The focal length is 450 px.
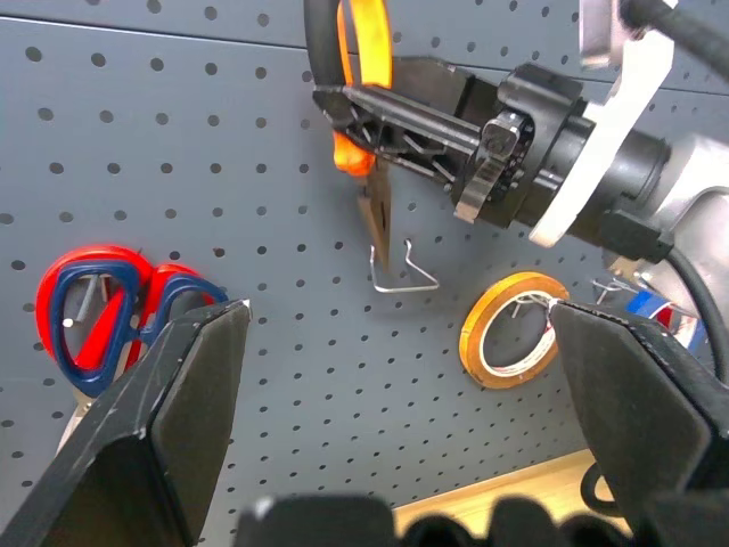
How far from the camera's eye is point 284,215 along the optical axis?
0.259 metres

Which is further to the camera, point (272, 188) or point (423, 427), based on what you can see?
point (423, 427)

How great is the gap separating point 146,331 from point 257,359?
3.22 inches

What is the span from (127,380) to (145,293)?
18.3 cm

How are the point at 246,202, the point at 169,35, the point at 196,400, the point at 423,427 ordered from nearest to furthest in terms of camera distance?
the point at 196,400 → the point at 169,35 → the point at 246,202 → the point at 423,427

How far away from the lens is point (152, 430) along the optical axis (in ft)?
0.203

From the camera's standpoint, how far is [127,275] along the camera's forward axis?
0.728ft

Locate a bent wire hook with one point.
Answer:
(403,290)

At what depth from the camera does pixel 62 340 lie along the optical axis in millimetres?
223

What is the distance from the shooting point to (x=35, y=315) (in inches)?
8.65

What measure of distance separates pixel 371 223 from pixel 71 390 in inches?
7.76

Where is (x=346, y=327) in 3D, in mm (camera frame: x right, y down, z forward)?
(-11, 36, 311)

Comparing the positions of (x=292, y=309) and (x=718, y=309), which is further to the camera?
(x=292, y=309)

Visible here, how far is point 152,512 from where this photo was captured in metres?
0.064

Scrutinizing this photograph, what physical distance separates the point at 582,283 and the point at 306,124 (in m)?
0.272

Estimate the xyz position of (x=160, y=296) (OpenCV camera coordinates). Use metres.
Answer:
(-0.106, 0.011, 0.234)

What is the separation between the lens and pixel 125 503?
0.199 ft

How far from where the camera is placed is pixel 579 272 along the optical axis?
0.372 metres
